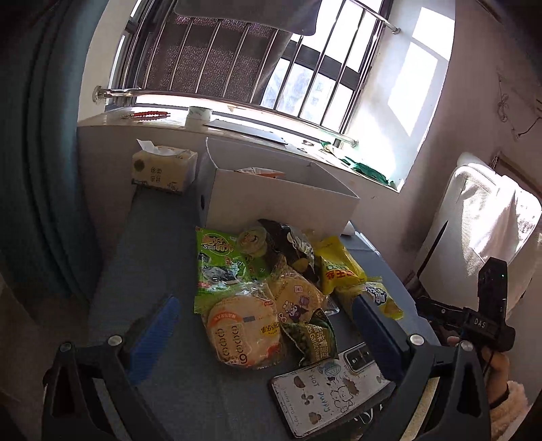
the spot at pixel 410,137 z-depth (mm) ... 662
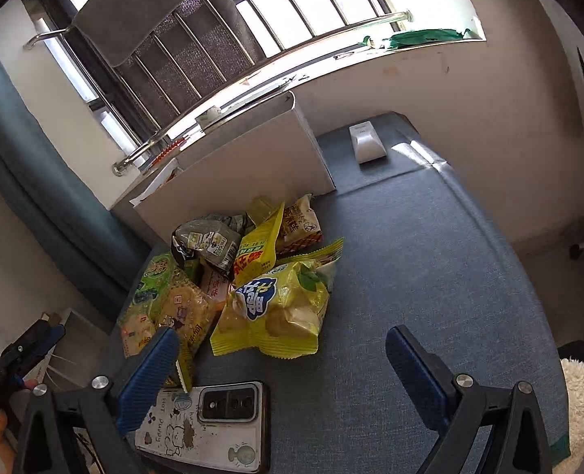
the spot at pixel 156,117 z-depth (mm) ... 914
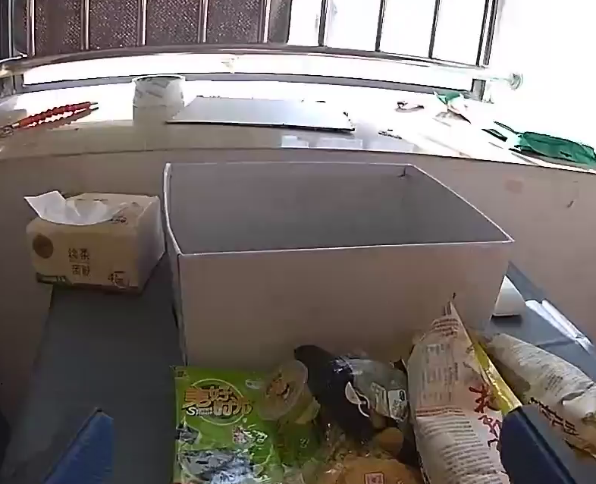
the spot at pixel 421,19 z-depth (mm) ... 946
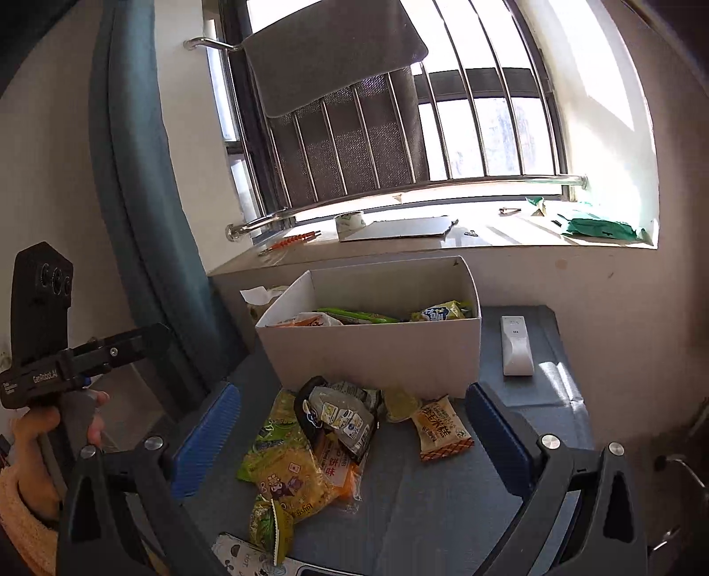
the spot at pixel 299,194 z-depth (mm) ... 1020
